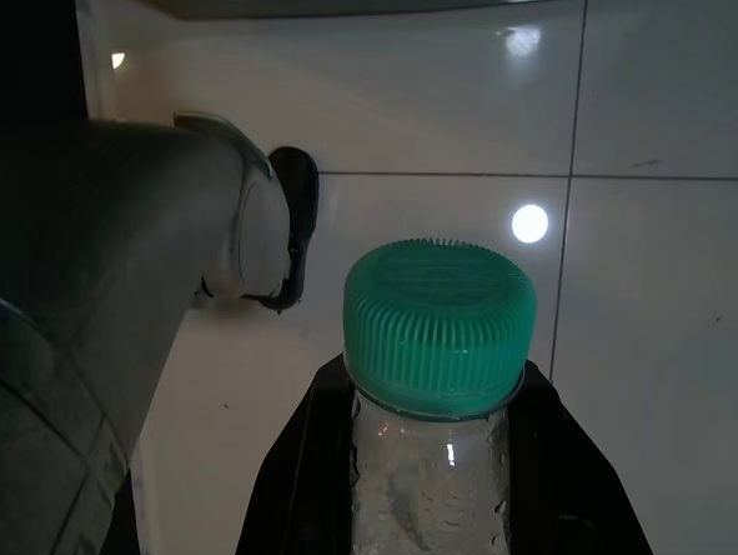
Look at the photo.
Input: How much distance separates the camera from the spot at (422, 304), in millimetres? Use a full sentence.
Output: Relative to the camera, the spot at (422, 304) sits at a depth of 67 millimetres.
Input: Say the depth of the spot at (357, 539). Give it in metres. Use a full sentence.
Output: Seen from the camera, the spot at (357, 539) lies at a depth of 0.080 metres.
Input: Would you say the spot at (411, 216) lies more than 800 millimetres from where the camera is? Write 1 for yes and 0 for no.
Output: 0
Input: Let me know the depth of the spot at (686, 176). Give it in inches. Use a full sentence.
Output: The spot at (686, 176) is at a depth of 22.3 inches.
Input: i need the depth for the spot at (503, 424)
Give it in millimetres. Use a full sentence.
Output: In this image, the depth of the spot at (503, 424) is roughly 77 millimetres.
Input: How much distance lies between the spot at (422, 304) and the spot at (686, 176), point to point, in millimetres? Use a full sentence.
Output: The vector from the spot at (422, 304) to the spot at (686, 176) has a length of 624 millimetres.
